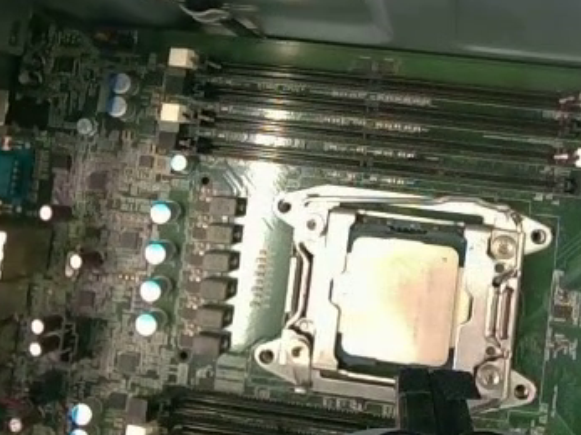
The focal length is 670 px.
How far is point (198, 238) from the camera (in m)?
0.25
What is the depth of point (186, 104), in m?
0.24
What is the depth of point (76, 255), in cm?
24.6
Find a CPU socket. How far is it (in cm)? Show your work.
Position in the image: (402, 278)
Endpoints: (290, 285), (517, 309)
Size in pixels = sqrt((517 - 290)^2 + (309 - 285)^2) = 228 px
Real size ≈ 8.3 cm
Depth = focal length * real size / size in pixels = 670 * 8.3 / 228 = 24.4 cm
